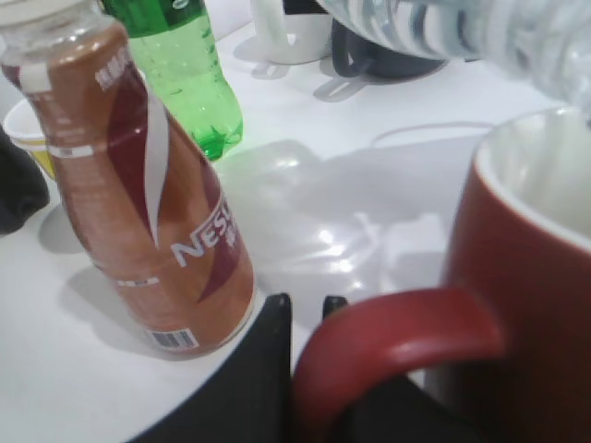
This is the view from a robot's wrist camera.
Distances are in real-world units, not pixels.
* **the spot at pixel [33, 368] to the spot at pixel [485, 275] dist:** 22 cm.
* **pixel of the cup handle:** [388, 342]
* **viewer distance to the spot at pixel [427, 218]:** 24 cm.
